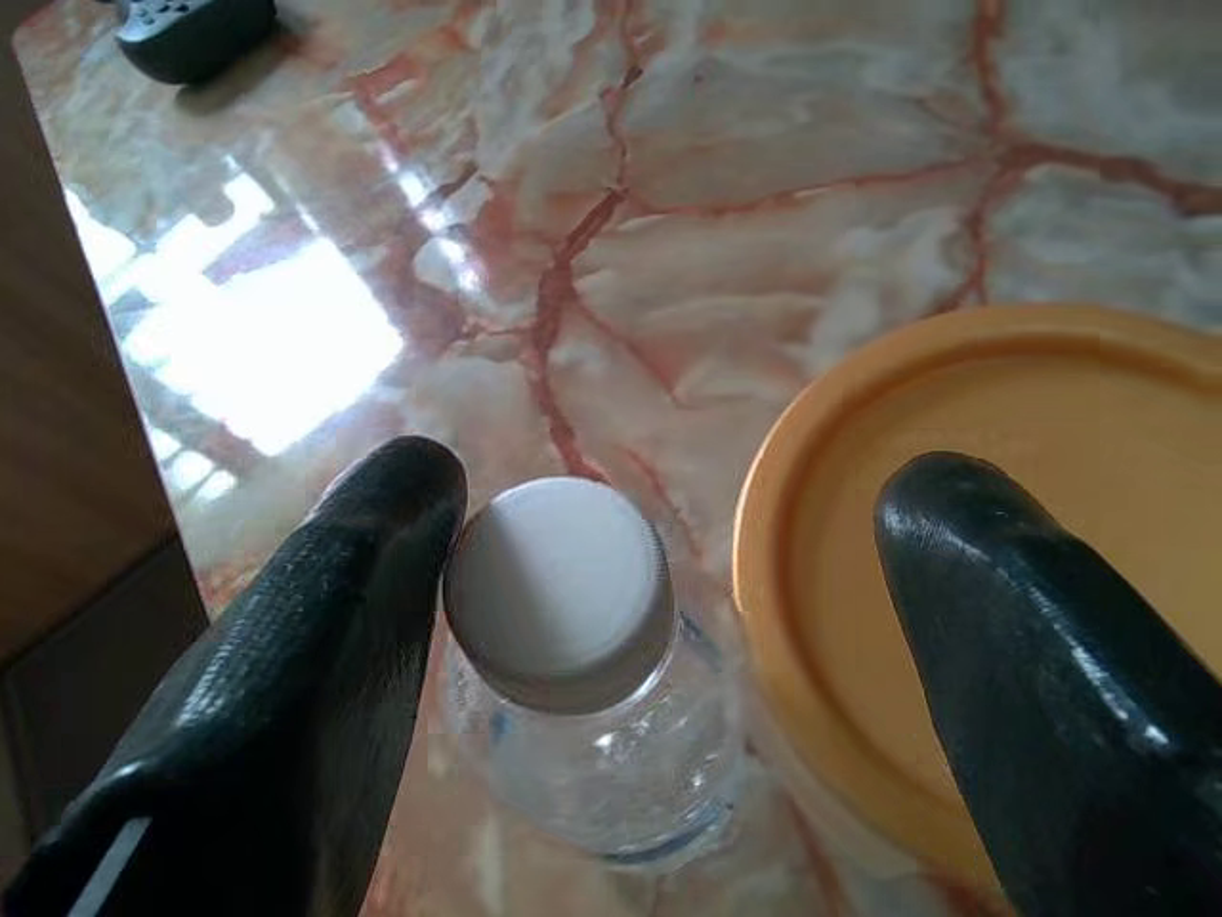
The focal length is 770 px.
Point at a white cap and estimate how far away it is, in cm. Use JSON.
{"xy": [558, 577], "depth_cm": 9.6}
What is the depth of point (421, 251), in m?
0.341
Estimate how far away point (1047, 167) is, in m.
0.276
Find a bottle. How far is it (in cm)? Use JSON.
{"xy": [592, 696], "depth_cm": 9.4}
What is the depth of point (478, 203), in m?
0.348
